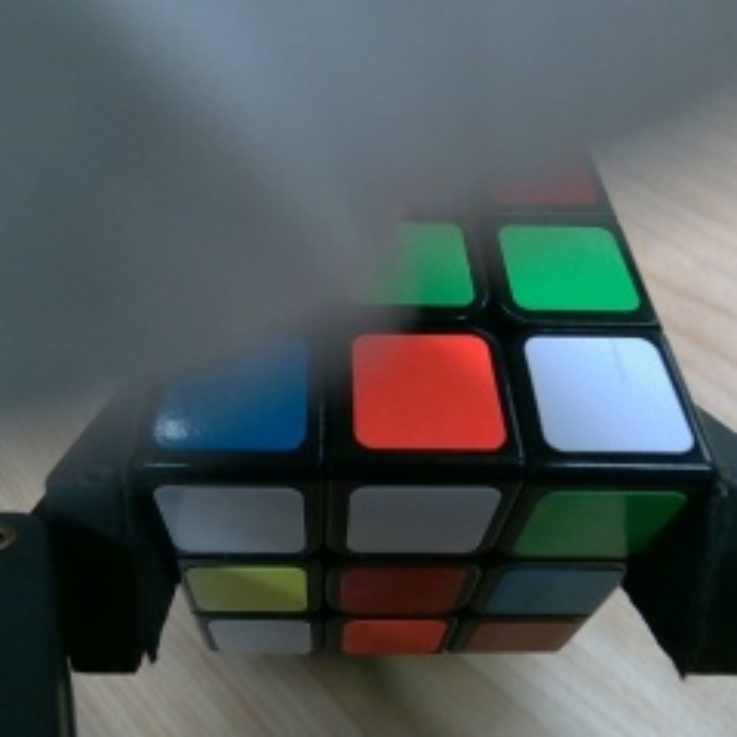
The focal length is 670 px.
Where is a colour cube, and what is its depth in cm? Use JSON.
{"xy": [413, 480], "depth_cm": 6.6}
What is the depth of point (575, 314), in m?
0.08
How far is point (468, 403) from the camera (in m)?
0.07
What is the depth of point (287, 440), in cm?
6.7
